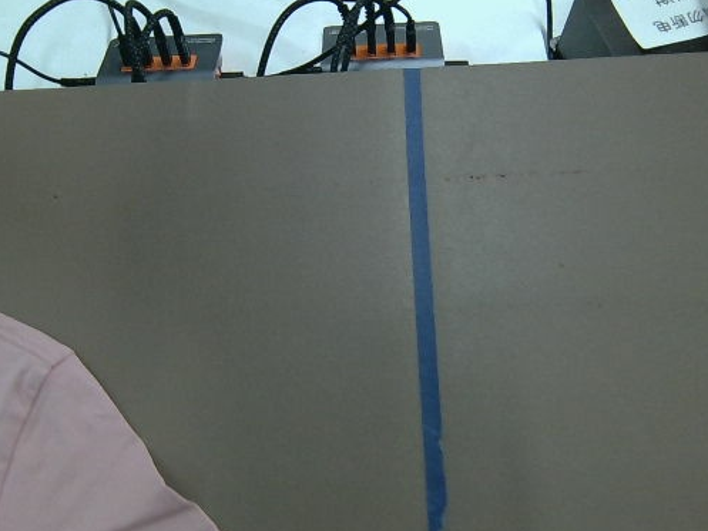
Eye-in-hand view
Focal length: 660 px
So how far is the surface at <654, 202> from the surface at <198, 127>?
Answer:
Just about 26.8 cm.
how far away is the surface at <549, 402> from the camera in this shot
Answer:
Its depth is about 33.3 cm.
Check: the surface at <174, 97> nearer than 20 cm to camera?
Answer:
no
